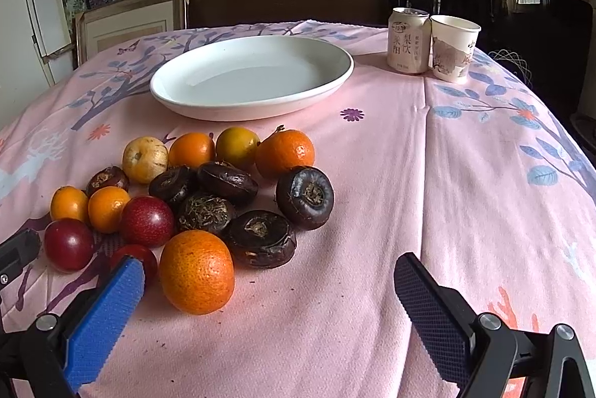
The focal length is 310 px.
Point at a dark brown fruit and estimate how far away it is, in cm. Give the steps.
Position in the image: (261, 238)
Edges: (227, 232), (295, 246)
Apparent span = √((295 - 227)² + (246 - 232)²) = 69 px
Actual span ≈ 4.3 cm
Distance from the camera = focal length × actual span / apparent span = 310 × 4.3 / 69 = 19.3 cm
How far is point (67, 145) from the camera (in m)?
0.335
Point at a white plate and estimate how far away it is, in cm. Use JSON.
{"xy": [261, 76], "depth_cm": 41.0}
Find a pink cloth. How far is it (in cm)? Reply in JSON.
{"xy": [309, 380], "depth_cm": 12.7}
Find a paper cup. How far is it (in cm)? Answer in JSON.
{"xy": [454, 36], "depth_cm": 32.4}
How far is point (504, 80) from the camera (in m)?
0.356
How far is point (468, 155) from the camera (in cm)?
24.6
